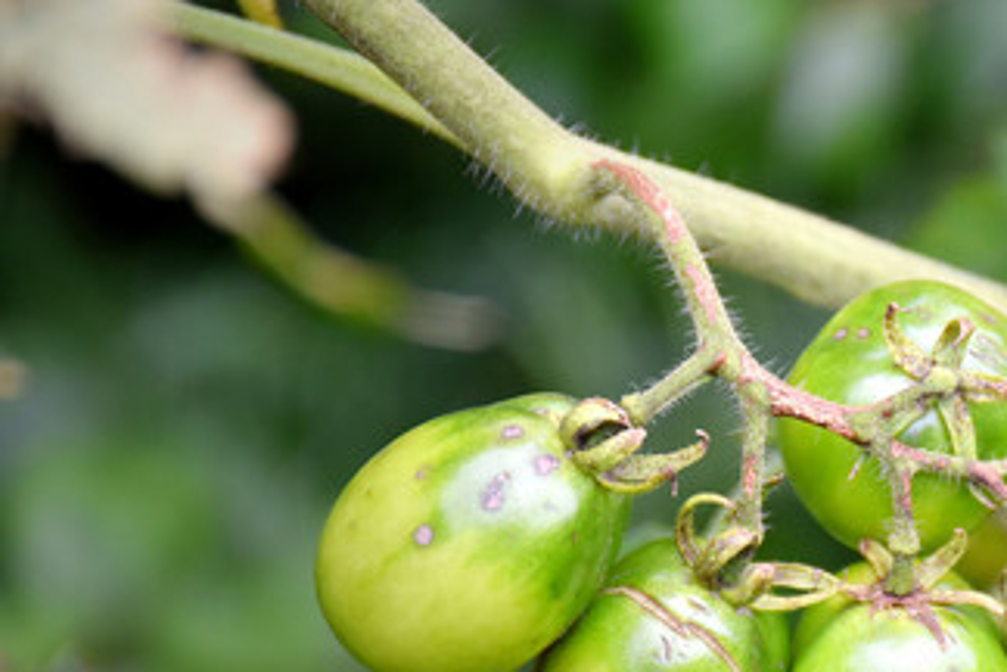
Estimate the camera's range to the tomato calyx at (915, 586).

Depth: 0.308 m.

